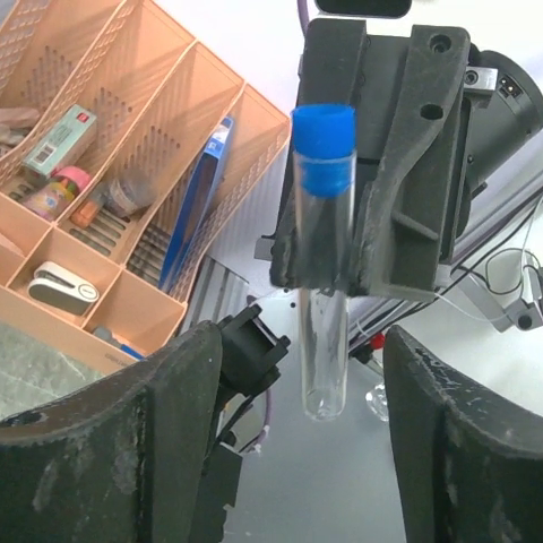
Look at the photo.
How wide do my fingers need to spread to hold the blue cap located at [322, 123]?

About 1.2 centimeters.

